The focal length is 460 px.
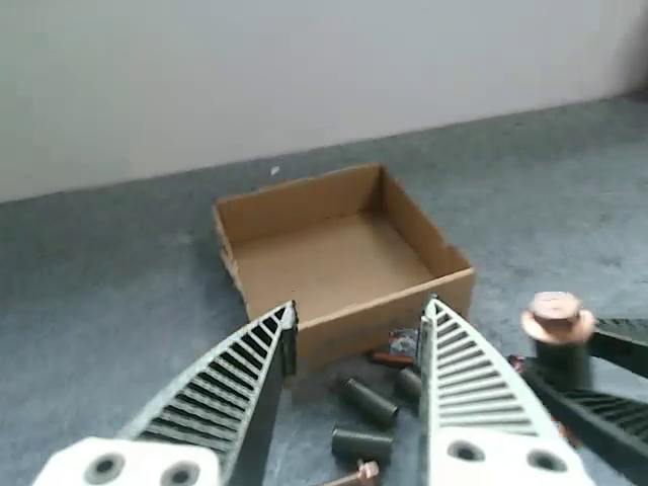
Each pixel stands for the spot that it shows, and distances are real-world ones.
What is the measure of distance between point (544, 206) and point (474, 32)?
0.20 m

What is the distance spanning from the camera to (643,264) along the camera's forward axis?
0.37 meters

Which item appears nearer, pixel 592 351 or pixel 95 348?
pixel 592 351

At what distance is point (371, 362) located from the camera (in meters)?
0.32

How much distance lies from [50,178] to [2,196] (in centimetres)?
5.5

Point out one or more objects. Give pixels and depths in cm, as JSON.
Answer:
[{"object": "loose bolt", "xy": [369, 470], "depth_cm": 25.0}]

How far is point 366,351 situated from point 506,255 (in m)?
0.15

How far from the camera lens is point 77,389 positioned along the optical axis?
31.8cm

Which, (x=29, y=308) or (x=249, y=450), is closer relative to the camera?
(x=249, y=450)

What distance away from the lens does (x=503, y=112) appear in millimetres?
562

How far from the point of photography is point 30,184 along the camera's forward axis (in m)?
0.48

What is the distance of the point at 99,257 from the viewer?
1.365 feet

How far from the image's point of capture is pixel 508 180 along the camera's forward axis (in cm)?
46.0

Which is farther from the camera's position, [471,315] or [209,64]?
[209,64]

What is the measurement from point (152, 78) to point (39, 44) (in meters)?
0.09

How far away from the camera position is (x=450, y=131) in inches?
21.19

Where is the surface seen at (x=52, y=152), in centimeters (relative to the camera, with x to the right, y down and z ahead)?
(-27.2, -9.0, 46.1)

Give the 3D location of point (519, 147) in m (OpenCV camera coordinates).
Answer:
(0.215, -0.104, 0.503)
